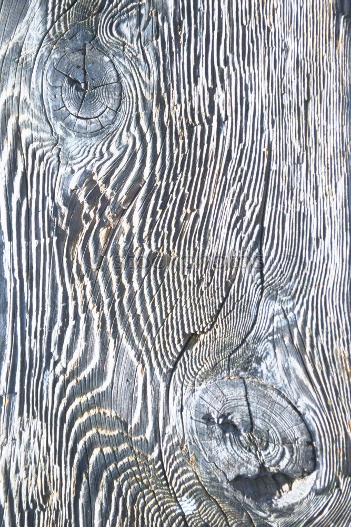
Tell me how wide the large wood knot at (248, 437) is. Report lengths in millimetres. Answer in JSON. -> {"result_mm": 52}
